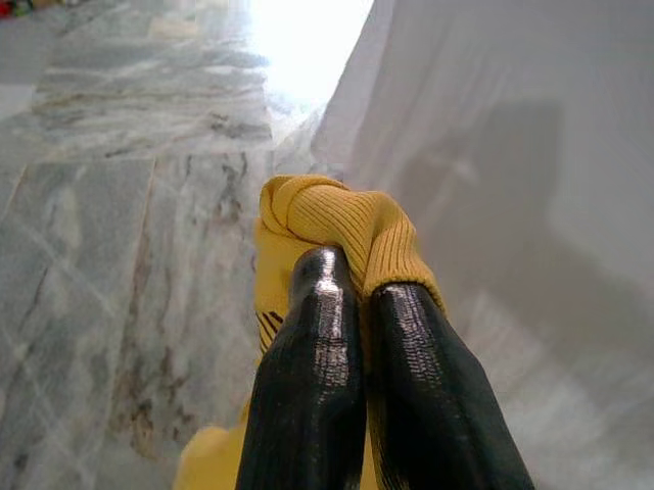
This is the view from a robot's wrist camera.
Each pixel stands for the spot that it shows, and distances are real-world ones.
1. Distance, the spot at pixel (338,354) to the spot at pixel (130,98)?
1338 mm.
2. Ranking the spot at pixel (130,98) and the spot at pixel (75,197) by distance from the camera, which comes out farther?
The spot at pixel (130,98).
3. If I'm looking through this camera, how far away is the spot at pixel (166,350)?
778 mm.
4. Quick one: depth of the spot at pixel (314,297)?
72 mm.
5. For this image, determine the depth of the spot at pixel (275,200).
116 mm.
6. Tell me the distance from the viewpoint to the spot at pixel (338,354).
63 mm.
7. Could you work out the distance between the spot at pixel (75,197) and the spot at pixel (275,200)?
1035 mm.
